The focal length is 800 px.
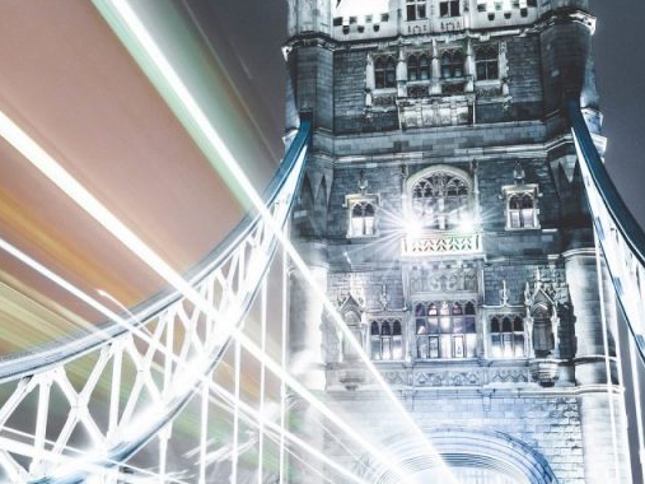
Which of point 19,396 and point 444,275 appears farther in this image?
point 444,275

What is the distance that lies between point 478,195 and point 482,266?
2.57 meters

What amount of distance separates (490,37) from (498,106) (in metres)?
2.87

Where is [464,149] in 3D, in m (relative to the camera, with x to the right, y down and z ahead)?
(4.93, -3.24, 28.94)

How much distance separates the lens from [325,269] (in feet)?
90.4

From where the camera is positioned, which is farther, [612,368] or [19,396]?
[612,368]

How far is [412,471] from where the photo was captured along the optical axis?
2815cm

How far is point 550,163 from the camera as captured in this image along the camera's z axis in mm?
28577

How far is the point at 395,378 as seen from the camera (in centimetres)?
2648

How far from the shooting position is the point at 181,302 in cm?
1959

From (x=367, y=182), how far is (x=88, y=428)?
17.0 metres

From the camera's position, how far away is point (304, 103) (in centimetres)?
2973

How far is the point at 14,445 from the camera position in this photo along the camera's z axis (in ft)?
40.3

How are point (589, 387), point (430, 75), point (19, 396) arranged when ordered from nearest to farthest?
point (19, 396) → point (589, 387) → point (430, 75)

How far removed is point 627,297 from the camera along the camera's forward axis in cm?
2241

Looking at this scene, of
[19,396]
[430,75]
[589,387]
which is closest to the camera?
[19,396]

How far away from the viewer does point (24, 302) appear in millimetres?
20836

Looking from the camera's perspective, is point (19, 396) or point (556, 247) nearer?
point (19, 396)

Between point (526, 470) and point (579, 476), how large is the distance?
4.92 ft

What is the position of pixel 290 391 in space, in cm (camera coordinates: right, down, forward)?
(-106, 485, 2607)

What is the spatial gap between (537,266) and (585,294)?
1.77 m

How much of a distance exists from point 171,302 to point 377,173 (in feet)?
40.5

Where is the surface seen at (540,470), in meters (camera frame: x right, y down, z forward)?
(6.40, 6.80, 24.82)
